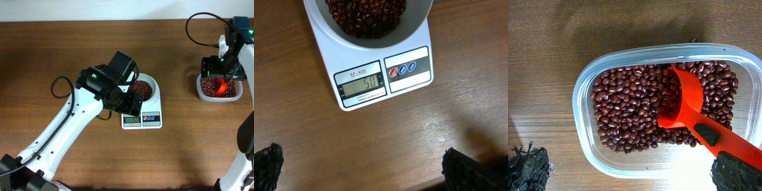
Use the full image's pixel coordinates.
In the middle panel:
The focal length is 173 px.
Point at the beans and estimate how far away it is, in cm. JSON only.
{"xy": [365, 12], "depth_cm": 19.7}
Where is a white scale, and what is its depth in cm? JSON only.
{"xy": [335, 60], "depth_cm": 23.0}
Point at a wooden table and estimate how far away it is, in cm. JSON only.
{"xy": [260, 79], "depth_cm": 24.2}
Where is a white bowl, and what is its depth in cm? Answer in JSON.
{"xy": [413, 27], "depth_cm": 17.9}
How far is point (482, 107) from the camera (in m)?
0.318
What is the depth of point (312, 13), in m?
0.199
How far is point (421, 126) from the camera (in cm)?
30.6
